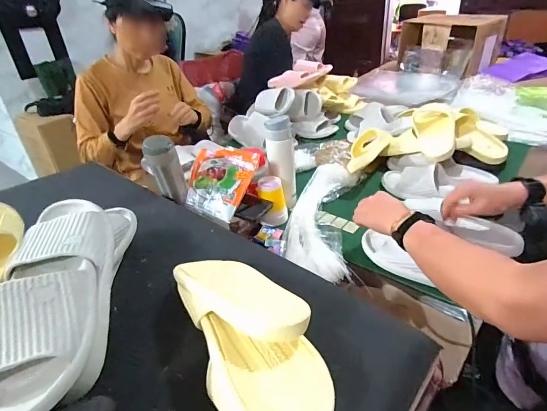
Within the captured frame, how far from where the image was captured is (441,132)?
3.045 feet

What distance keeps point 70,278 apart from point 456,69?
2.016 m

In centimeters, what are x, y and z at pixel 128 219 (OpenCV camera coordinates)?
(-25.0, 2.4, 59.9)

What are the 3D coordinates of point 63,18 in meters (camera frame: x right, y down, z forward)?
(-1.383, -1.233, 2.262)

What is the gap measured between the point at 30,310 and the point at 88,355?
0.238 feet

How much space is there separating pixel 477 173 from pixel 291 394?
861 millimetres

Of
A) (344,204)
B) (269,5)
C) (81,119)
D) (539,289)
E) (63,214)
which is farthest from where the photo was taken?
(269,5)

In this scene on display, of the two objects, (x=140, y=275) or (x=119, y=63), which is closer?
(x=140, y=275)

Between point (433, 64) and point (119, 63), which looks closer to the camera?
point (119, 63)

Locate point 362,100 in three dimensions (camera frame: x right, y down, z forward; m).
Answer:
(0.371, -0.438, 1.457)

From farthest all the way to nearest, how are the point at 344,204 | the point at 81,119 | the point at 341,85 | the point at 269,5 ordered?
the point at 269,5 → the point at 341,85 → the point at 81,119 → the point at 344,204

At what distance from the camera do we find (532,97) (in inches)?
49.95

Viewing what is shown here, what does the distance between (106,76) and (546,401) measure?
4.309 ft

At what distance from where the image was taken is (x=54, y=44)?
229.6 cm

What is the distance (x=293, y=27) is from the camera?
178.1 cm

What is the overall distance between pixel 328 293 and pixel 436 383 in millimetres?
163

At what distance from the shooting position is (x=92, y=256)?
434mm

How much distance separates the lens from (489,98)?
4.406ft

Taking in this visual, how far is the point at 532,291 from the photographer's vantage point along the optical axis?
0.397 metres

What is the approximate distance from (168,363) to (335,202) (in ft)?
1.997

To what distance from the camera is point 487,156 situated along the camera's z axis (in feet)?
3.193

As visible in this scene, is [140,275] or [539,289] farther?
[140,275]

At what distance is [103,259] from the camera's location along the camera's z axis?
1.467 feet
